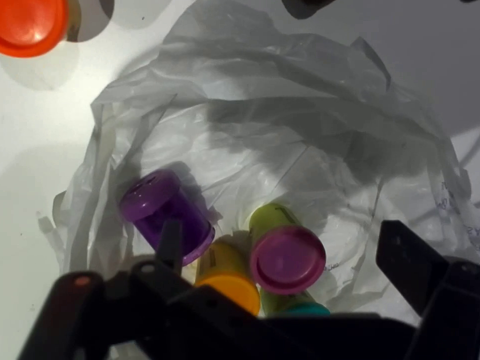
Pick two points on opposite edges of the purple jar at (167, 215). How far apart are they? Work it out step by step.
Real span ≈ 6.6 cm
Opposite edges: (136, 182), (203, 252)
Span in the image = sqrt((203 - 136)^2 + (252 - 182)^2) = 97 px
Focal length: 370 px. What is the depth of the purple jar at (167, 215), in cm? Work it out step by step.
Distance from the camera = focal length * real span / span in the image = 370 * 6.6 / 97 = 25.2 cm
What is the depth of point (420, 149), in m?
0.24
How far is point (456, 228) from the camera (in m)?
0.23
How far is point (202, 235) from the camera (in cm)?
25.4
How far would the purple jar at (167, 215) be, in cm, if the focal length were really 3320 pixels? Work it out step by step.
Distance from the camera = focal length * real span / span in the image = 3320 * 6.6 / 97 = 225.9 cm
